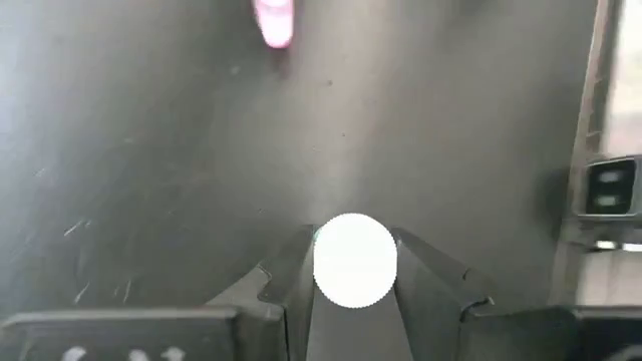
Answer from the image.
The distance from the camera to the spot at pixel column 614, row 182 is 22.9 centimeters.
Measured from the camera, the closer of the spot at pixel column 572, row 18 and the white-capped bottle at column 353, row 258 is the white-capped bottle at column 353, row 258.
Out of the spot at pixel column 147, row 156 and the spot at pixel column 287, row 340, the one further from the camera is the spot at pixel column 147, row 156.
